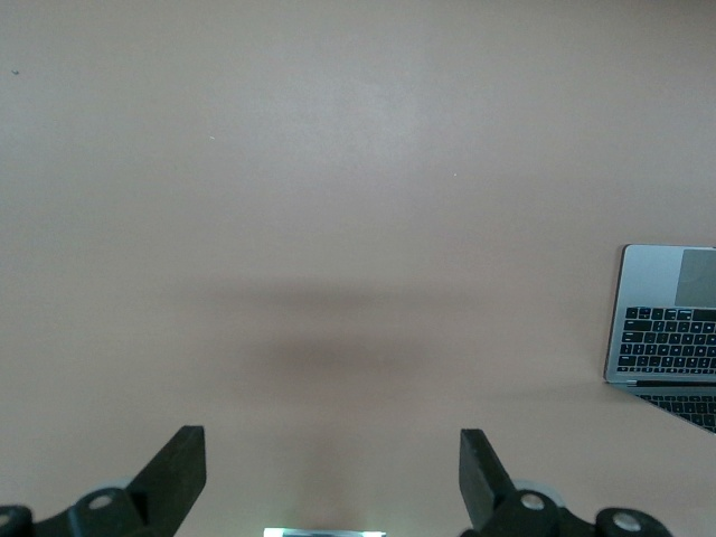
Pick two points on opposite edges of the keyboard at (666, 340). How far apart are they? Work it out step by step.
Real size ≈ 10.0 cm
Edges: (666, 372), (668, 307)
Size in the image = √((668 − 666)² + (372 − 307)²) = 65 px
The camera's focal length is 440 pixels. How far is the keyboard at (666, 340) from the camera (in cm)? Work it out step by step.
Distance = focal length × real size / size in the image = 440 × 10.0 / 65 = 67.7 cm
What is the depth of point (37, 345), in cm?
62.2
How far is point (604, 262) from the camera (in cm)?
61.7
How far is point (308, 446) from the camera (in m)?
0.660
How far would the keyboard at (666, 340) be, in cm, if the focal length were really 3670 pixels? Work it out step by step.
Distance = focal length × real size / size in the image = 3670 × 10.0 / 65 = 564.6 cm
